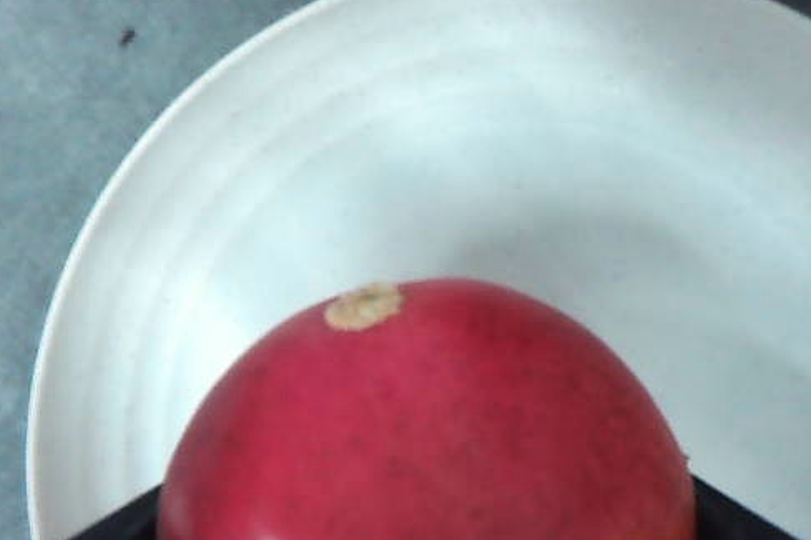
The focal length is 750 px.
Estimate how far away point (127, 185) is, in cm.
16.0
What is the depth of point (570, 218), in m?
0.16
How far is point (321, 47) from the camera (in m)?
0.16
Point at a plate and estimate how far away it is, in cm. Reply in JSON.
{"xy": [747, 191], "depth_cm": 15.4}
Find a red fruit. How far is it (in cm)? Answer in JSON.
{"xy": [429, 505], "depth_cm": 8.1}
